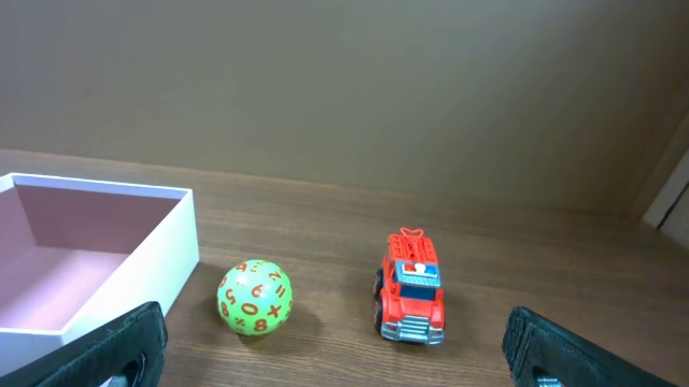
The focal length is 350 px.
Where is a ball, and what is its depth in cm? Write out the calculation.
Position in the image: (254, 289)
Endpoints: (218, 297), (292, 297)
Span in the image = 292 − 218 = 74 px
True span ≈ 6.2 cm
Depth = focal length × true span / span in the image = 350 × 6.2 / 74 = 29.3 cm
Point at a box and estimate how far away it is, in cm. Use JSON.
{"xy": [99, 243], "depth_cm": 38.4}
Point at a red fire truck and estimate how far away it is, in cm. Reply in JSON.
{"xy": [407, 290], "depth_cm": 30.2}
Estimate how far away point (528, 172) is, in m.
0.605
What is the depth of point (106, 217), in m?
0.371
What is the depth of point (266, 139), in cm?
59.8
